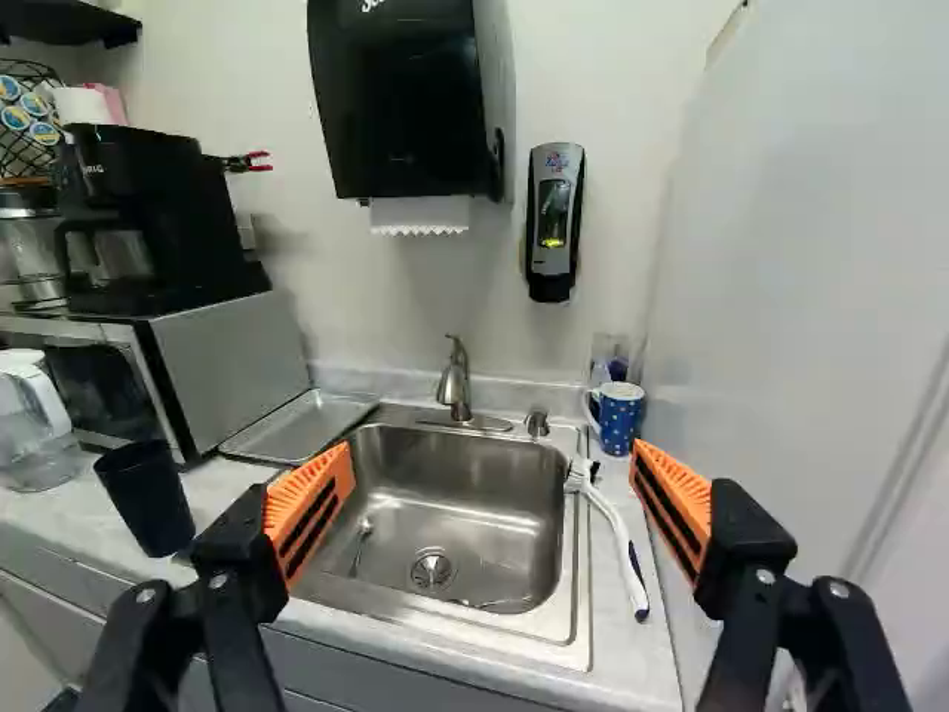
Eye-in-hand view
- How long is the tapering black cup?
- Looks like 18.9 cm.
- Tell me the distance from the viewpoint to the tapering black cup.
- The tapering black cup sits about 51.6 cm away.
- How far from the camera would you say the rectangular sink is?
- It's roughly 89.9 cm from the lens.
